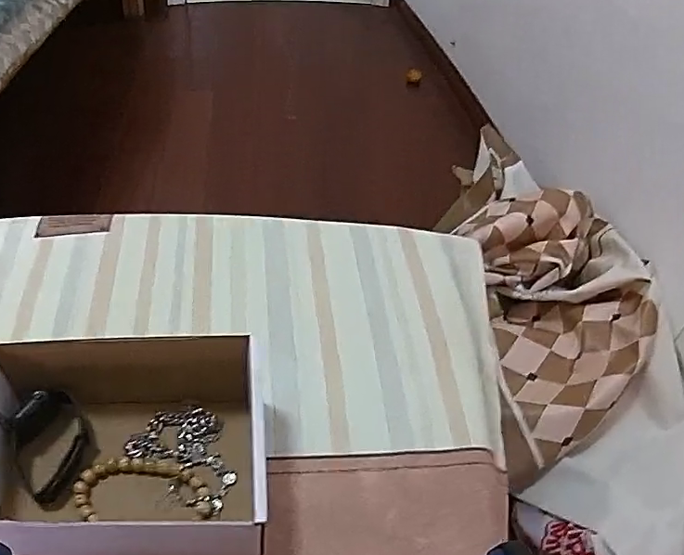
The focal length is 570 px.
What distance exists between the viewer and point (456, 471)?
364mm

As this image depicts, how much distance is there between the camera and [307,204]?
1274 millimetres

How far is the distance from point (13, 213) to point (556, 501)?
1.240 metres

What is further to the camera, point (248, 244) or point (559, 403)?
point (559, 403)

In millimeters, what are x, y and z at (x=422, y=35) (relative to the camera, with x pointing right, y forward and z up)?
(324, 1997, 908)

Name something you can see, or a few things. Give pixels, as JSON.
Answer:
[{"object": "silver chain", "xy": [183, 440]}, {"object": "black band", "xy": [53, 449]}, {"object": "bead bracelet", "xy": [104, 482]}]

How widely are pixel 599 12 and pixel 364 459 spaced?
0.981 metres

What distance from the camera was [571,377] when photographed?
74.5 cm

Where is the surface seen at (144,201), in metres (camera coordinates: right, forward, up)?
(-0.436, 1.230, 0.180)

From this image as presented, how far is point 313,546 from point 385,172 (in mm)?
1170

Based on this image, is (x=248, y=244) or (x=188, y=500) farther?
(x=248, y=244)

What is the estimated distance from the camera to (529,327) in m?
0.810

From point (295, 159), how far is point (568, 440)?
954 mm

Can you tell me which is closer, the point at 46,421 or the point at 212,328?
the point at 46,421

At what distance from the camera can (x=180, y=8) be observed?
2174mm

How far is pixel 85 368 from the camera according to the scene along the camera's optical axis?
1.098ft

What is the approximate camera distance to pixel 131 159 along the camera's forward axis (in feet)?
4.416

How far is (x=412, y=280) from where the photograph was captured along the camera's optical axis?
48.5 cm
